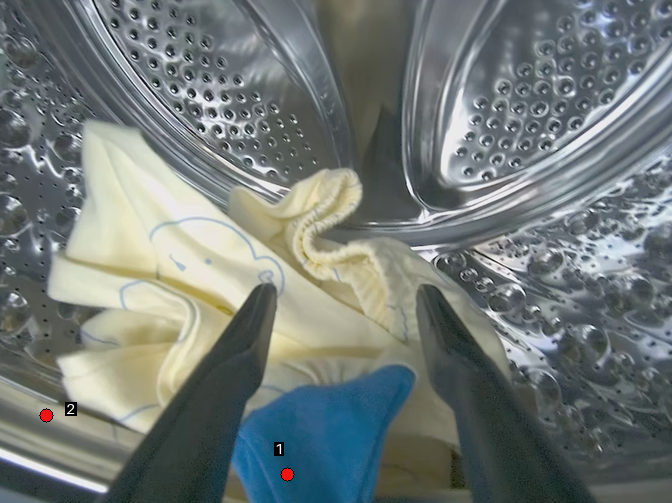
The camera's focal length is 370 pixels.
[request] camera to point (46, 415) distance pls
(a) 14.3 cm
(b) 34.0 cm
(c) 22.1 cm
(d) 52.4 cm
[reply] a
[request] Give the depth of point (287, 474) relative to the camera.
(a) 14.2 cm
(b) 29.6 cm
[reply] a
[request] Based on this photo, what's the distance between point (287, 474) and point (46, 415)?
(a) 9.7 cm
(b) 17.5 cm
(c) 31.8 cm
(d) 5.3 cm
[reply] a
